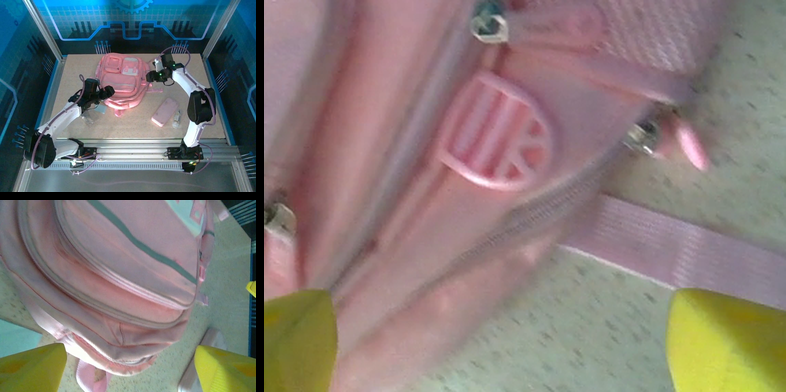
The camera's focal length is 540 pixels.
The strap at (x=737, y=264) lies roughly 134 mm from the fingertips.
